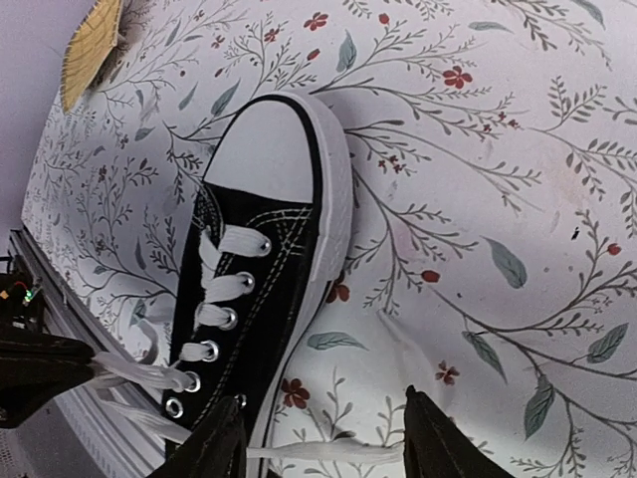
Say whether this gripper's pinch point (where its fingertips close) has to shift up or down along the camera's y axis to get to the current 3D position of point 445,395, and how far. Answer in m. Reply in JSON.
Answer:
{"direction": "down", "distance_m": 0.019}

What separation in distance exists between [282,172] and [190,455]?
107 mm

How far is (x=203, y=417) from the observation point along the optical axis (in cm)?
12.8

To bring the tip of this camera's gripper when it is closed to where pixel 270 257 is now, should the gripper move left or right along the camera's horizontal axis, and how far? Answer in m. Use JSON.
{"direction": "left", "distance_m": 0.022}

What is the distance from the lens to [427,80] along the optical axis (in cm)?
15.5

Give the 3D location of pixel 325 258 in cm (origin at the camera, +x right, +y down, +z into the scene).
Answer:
(0.3, 0.9, 14.3)

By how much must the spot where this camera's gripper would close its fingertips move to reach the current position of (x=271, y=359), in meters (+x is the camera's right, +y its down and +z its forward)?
(-0.023, 0.002, 0.050)

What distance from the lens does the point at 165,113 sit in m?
0.253

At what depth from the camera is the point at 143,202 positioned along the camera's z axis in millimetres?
249

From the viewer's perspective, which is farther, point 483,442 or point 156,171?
point 156,171

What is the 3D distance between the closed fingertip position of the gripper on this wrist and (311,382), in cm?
7.5

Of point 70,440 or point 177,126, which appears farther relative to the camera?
point 70,440

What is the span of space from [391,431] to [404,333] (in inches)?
1.97

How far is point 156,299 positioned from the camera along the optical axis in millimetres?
227

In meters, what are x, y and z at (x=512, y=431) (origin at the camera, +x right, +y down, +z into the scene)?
(0.085, 0.086, 0.117)

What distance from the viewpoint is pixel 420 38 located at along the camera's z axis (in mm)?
159

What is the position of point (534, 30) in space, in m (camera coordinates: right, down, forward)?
(0.112, -0.108, 0.130)

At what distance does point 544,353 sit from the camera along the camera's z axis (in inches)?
4.59

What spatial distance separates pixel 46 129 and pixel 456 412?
685 mm

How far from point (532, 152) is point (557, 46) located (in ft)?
0.211

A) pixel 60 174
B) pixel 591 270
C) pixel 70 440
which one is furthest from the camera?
pixel 60 174

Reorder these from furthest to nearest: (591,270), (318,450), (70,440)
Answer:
1. (70,440)
2. (318,450)
3. (591,270)

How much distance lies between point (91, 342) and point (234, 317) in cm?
25.1

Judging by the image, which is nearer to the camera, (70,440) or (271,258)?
(271,258)

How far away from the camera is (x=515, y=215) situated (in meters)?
0.130

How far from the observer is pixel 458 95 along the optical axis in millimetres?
147

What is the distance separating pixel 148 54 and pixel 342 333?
0.333 m
